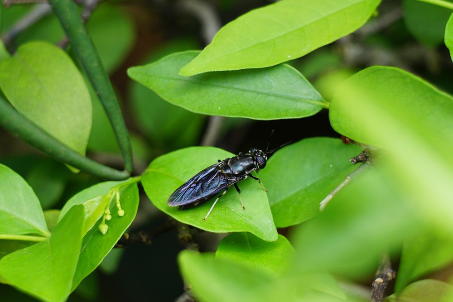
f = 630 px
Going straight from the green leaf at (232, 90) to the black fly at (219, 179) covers 16 millimeters.
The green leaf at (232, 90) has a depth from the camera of 93 millimeters.
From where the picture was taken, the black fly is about 101 millimeters away.
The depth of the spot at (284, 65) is 91 millimeters.
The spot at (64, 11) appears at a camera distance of 90 millimeters.
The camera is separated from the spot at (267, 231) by 83 millimeters.
